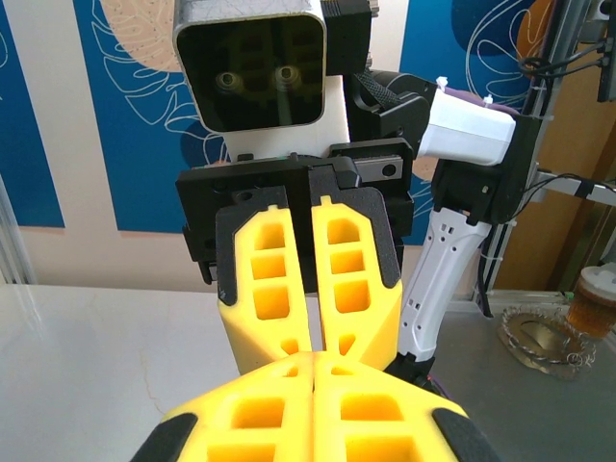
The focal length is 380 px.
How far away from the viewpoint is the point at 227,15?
0.103 m

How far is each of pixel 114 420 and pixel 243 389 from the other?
60.2cm

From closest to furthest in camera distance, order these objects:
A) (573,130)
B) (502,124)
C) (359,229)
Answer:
(359,229)
(502,124)
(573,130)

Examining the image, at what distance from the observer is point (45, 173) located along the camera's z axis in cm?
74.3

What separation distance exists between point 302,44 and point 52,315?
0.833 m

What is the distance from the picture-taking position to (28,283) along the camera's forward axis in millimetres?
846

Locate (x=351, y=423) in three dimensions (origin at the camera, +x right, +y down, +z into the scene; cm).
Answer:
(0.7, 3.1, 6.1)

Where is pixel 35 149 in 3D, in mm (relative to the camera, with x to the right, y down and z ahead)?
(-527, -156, 722)

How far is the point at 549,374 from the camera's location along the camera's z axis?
2.178 ft

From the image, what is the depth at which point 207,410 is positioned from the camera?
0.066 meters

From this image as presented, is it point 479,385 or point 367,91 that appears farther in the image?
point 479,385

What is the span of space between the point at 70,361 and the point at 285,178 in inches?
26.71

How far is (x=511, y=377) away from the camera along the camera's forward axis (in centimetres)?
65.6

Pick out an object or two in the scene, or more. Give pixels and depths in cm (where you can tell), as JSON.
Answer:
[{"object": "glass dish", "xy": [544, 336]}, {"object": "cup", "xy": [596, 299], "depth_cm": 71.7}]

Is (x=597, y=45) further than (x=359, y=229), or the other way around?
(x=597, y=45)

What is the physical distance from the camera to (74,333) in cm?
69.9

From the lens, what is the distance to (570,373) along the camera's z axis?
66.1 centimetres

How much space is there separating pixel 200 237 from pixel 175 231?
26.62 inches
